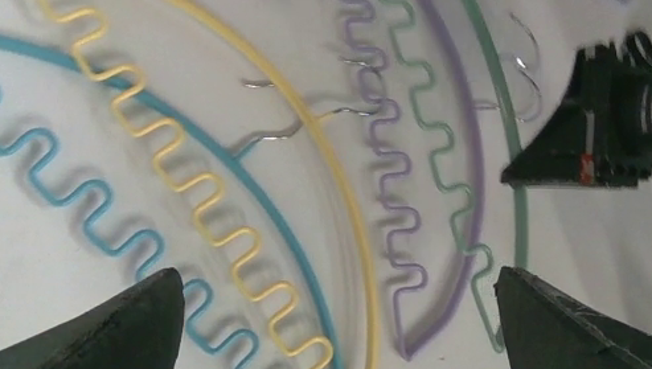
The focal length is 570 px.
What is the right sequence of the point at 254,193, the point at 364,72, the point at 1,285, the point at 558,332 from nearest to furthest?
the point at 558,332 < the point at 1,285 < the point at 254,193 < the point at 364,72

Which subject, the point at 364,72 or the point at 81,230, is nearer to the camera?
the point at 81,230

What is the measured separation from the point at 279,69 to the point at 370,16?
108mm

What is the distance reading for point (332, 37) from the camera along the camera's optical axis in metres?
0.49

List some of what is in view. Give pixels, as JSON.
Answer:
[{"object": "purple hanger", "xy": [476, 191]}, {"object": "teal hanger", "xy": [89, 225]}]

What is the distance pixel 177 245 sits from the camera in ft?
1.32

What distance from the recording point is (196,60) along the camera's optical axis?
1.456ft

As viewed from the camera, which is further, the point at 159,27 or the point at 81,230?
the point at 159,27

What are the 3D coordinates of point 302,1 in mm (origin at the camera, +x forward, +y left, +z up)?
(492, 20, 155)

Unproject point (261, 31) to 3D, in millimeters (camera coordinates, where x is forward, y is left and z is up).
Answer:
(471, 52, 124)

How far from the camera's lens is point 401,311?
45.8cm

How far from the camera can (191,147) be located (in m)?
0.42

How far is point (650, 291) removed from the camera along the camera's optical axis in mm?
576

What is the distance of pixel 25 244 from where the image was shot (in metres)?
0.37

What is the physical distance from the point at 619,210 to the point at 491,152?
0.562ft

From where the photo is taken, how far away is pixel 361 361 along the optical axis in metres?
0.43

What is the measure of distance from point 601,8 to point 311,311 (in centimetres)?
49.4

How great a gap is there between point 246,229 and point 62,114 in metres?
0.15
